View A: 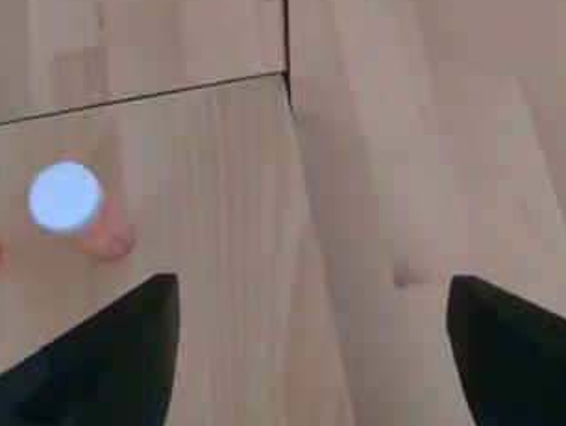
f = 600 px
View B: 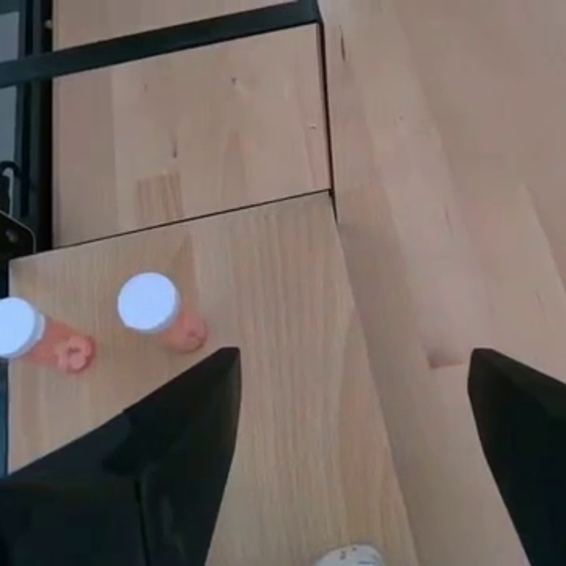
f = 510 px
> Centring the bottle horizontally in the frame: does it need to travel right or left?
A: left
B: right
B
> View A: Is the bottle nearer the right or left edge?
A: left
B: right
A
